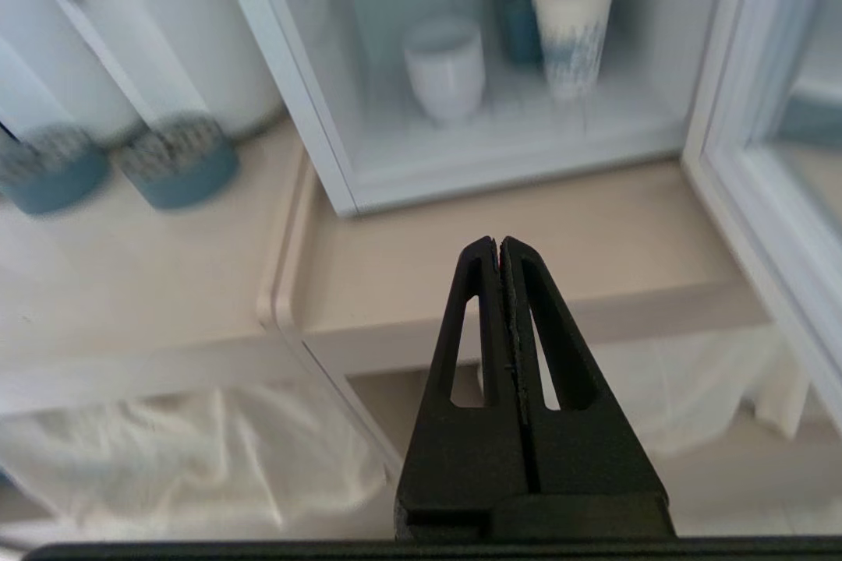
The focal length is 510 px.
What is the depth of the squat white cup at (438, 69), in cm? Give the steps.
True size ≈ 7.3 cm
Edges: (407, 72), (484, 65)
Size in pixels = √((484 − 407)² + (72 − 65)²) = 77 px
Depth = focal length × true size ÷ size in pixels = 510 × 7.3 ÷ 77 = 48.4 cm
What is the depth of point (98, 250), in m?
0.557
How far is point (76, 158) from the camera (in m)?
0.609
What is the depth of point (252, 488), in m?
0.842
